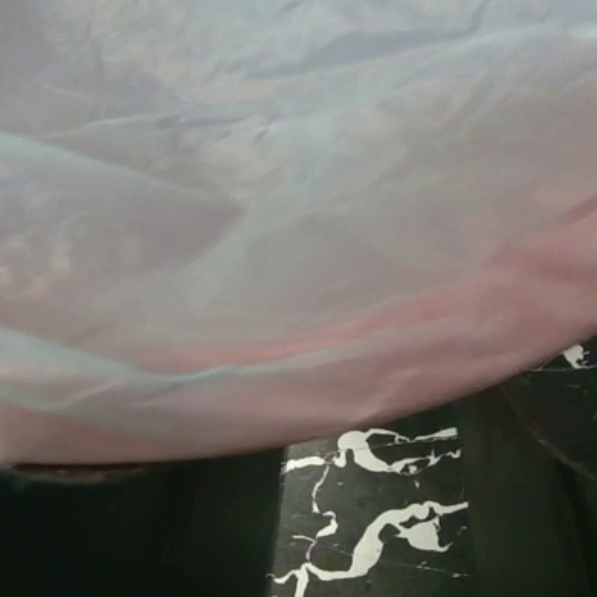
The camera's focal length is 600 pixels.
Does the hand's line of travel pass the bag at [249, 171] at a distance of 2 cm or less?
Nope

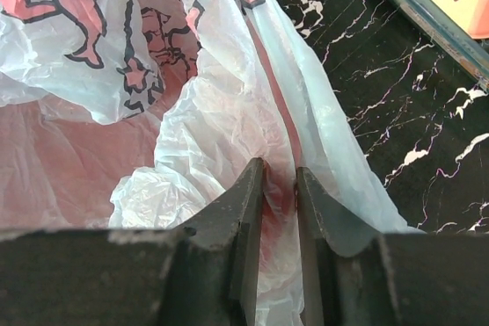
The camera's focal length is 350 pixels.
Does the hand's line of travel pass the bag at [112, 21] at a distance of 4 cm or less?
Nope

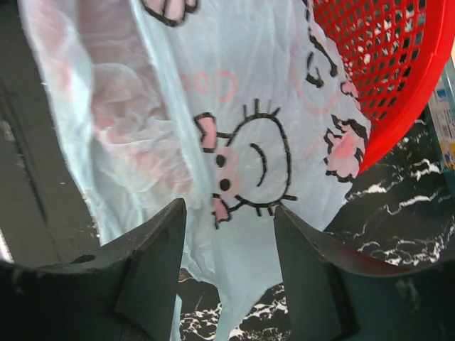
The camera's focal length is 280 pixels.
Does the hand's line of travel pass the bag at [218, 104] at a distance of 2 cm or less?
Nope

